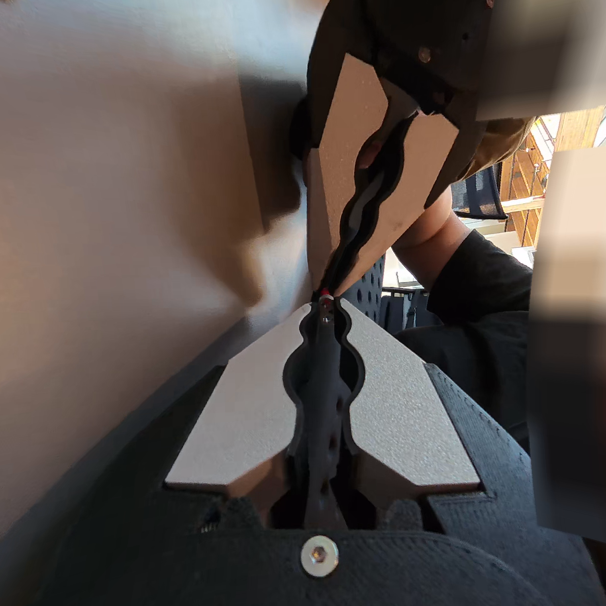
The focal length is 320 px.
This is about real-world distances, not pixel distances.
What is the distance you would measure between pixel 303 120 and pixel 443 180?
85 millimetres

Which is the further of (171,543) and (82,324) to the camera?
(82,324)

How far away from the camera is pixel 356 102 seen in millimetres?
149

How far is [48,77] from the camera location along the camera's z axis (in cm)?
8.0

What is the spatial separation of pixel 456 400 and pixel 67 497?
9.2 centimetres

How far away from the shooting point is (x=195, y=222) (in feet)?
0.383

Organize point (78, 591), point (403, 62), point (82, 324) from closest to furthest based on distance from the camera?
point (78, 591), point (82, 324), point (403, 62)

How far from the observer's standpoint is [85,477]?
7.4 cm

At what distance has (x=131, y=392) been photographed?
0.087 meters

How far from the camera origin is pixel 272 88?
18.1 cm

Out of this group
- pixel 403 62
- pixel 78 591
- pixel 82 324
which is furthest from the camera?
pixel 403 62

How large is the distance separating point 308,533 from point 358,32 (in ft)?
0.596

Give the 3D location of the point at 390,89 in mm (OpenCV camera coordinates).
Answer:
(45, -104, 166)

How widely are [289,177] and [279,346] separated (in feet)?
0.401

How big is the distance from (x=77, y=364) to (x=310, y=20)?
0.279 m

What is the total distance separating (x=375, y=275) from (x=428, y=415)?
214 millimetres

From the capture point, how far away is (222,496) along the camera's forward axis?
61 mm

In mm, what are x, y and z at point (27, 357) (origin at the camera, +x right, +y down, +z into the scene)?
(-54, 12, 68)

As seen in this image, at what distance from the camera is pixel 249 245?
5.73 inches

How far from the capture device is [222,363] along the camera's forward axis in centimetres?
12.0

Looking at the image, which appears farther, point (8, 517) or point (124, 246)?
point (124, 246)

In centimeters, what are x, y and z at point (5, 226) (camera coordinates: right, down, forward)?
(-5.6, -1.4, 6.9)

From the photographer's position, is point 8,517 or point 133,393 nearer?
point 8,517
